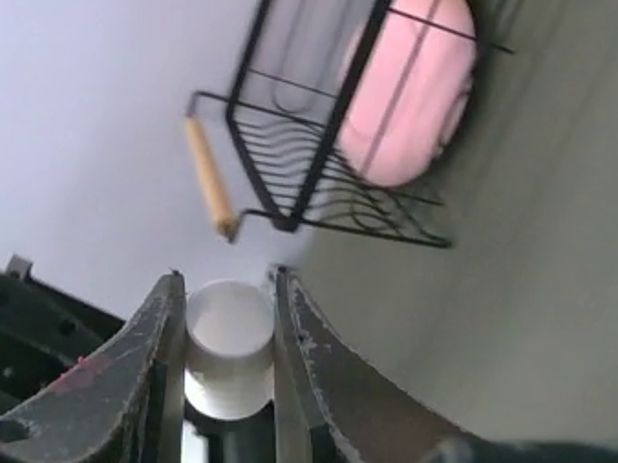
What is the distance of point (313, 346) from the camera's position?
0.11 metres

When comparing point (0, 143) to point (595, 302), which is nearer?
point (595, 302)

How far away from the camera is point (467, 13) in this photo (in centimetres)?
61.6

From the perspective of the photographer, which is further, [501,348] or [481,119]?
[481,119]

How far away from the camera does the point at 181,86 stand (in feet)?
2.59

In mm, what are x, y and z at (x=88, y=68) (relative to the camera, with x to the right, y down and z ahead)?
(-237, -175, 748)

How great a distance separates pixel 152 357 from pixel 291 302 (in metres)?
0.04

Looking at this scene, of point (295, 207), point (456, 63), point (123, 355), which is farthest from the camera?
point (456, 63)

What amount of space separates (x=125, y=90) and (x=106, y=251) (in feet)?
0.67

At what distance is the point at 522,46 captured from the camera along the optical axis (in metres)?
0.58

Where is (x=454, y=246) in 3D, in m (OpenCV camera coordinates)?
(0.123, 0.012, 0.623)

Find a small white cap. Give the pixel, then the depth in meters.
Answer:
(227, 333), 0.133 meters

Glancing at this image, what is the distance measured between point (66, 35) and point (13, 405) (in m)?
0.52

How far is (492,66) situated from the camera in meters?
0.61

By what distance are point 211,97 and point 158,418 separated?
2.460 feet

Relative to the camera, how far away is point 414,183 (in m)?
0.69

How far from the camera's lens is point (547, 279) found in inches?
20.66

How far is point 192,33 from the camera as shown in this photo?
2.510ft
